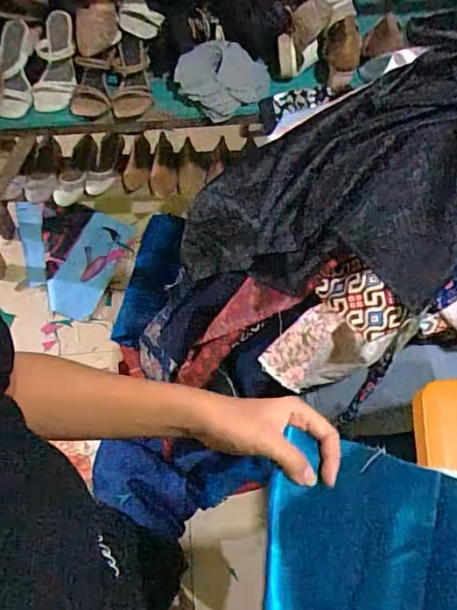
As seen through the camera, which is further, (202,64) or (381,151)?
(202,64)

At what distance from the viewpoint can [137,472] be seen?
1.21 metres

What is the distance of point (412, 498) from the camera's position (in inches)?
19.49

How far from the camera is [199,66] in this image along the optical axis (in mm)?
1139

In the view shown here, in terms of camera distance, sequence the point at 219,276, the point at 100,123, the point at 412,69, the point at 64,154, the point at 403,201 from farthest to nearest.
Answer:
the point at 64,154, the point at 100,123, the point at 219,276, the point at 412,69, the point at 403,201

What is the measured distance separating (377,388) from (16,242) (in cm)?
134.4

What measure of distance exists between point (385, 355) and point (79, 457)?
0.49 meters

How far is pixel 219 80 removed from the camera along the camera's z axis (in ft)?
3.73

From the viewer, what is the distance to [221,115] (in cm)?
111.9

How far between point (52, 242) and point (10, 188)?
26.9 cm

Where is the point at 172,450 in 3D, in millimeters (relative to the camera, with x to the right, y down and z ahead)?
(-136, 350, 1207)

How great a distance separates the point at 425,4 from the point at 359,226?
1172 millimetres

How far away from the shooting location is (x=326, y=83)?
110.2 cm

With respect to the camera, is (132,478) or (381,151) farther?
(132,478)

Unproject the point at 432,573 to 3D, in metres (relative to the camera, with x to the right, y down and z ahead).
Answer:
(0.197, 0.261, 0.495)

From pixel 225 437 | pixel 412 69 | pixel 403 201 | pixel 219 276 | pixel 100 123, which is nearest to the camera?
pixel 225 437

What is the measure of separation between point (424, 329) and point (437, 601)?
34.2cm

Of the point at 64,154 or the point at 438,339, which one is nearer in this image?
the point at 438,339

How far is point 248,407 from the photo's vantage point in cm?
41.6

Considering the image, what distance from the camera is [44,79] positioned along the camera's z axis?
44.72 inches

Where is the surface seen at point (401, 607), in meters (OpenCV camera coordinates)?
(0.162, 0.283, 0.476)

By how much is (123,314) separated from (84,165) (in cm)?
47.7

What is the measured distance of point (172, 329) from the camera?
3.376 ft
